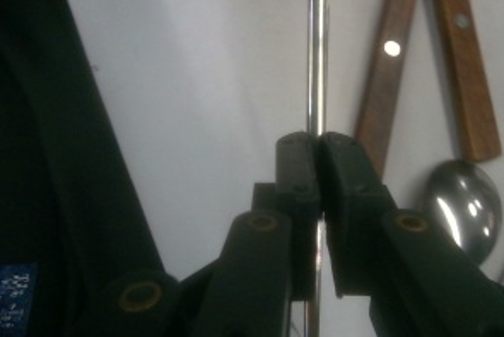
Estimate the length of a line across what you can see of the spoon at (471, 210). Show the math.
True span ≈ 3.9 cm
Edges: (431, 171), (497, 236)
Span in the image = √((497 - 431)² + (236 - 171)²) = 93 px
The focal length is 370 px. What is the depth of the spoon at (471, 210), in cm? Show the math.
Distance from the camera = focal length · true span / span in the image = 370 · 3.9 / 93 = 15.5 cm
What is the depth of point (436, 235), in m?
0.064
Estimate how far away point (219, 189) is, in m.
0.170
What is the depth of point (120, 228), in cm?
19.4
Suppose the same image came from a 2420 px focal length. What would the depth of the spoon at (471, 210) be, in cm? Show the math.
Distance from the camera = focal length · true span / span in the image = 2420 · 3.9 / 93 = 101.5 cm
